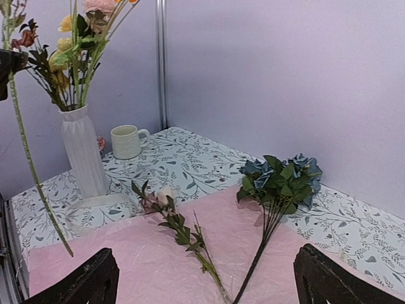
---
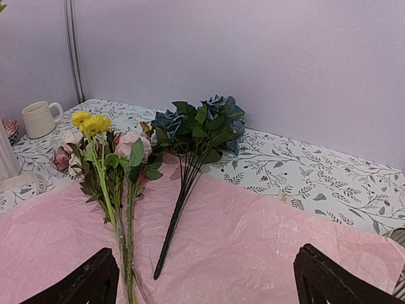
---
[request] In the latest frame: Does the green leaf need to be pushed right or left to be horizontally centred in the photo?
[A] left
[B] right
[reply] B
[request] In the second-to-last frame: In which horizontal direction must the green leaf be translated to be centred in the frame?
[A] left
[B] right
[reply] A
